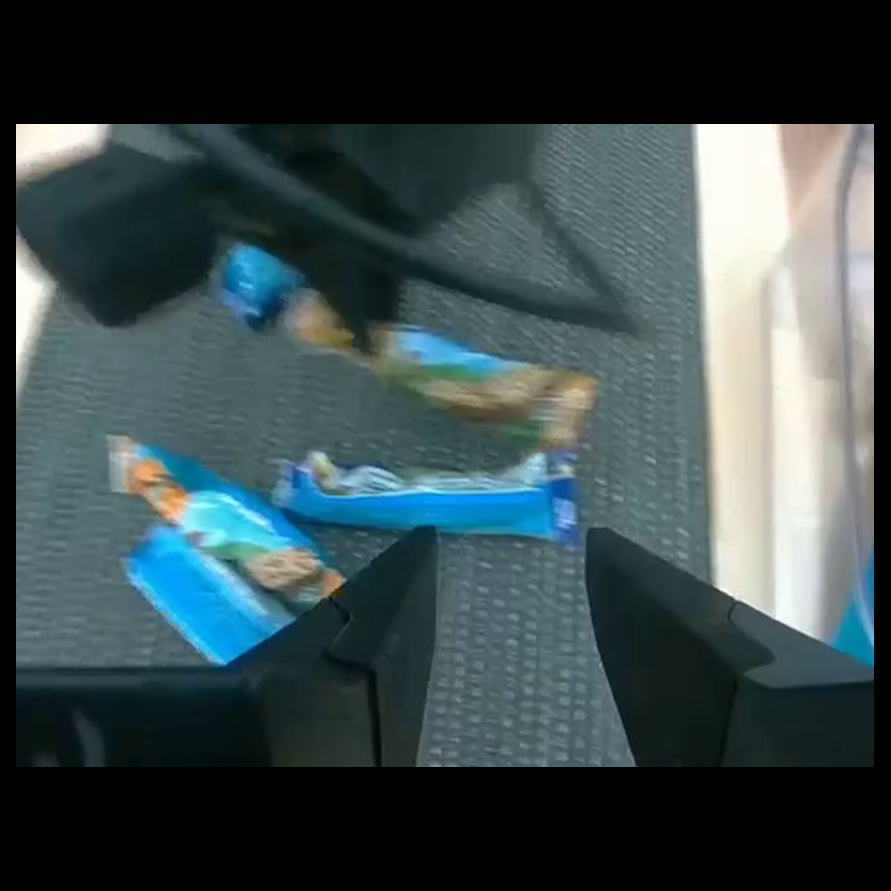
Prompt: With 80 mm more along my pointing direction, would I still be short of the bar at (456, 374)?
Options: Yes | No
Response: Yes

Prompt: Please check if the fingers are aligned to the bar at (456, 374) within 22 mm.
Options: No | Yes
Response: Yes

